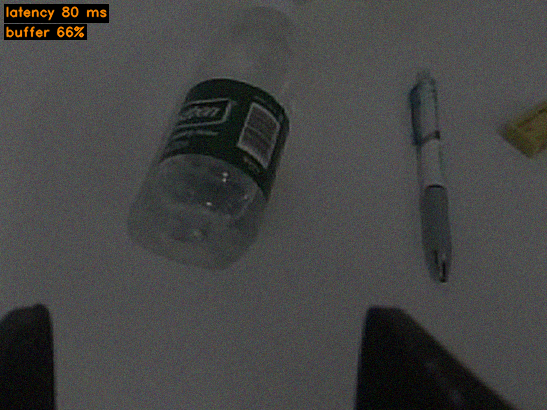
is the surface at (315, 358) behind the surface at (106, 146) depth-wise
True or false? false
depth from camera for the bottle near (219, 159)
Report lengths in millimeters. 376
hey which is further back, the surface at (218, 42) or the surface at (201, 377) surface at (218, 42)
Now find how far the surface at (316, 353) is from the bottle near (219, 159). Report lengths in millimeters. 98
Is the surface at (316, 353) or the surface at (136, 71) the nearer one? surface at (316, 353)
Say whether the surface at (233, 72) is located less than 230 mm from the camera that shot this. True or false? false
